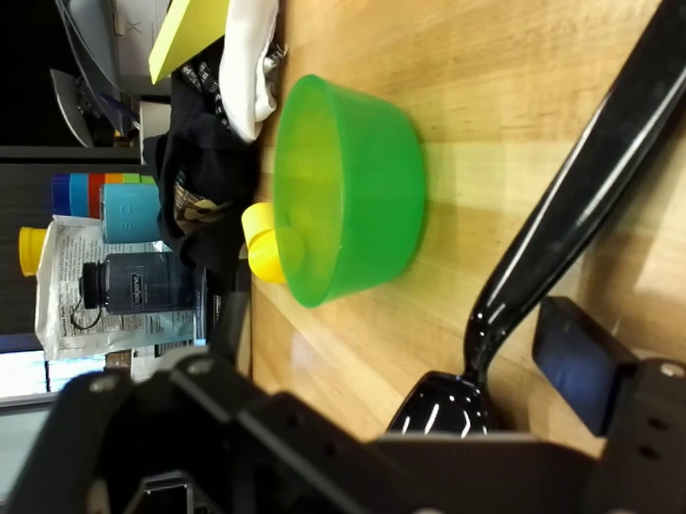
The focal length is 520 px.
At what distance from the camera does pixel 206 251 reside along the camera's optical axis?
0.581 metres

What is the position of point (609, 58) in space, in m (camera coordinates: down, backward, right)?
(-0.058, -0.159, 0.077)

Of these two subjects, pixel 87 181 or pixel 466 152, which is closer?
pixel 466 152

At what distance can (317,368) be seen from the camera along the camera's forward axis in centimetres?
42.3

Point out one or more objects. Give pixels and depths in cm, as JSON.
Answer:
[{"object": "table", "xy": [484, 179], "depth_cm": 21.4}]

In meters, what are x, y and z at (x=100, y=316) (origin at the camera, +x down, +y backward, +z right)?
(0.085, -0.723, -0.346)

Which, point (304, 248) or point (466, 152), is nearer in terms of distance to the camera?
point (466, 152)

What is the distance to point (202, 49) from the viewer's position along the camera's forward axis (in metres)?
0.550

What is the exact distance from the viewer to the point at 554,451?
0.311 ft

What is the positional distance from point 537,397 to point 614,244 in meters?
0.064

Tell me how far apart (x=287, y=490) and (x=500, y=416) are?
0.149 m

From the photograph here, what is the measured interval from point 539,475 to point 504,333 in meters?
0.095

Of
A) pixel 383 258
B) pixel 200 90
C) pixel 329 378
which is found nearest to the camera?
pixel 383 258

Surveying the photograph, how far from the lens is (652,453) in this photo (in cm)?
8.6

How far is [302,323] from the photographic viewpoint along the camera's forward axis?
1.499 ft

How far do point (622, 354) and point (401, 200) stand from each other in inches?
4.94

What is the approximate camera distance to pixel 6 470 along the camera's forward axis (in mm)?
2867

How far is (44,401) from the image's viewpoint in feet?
11.199
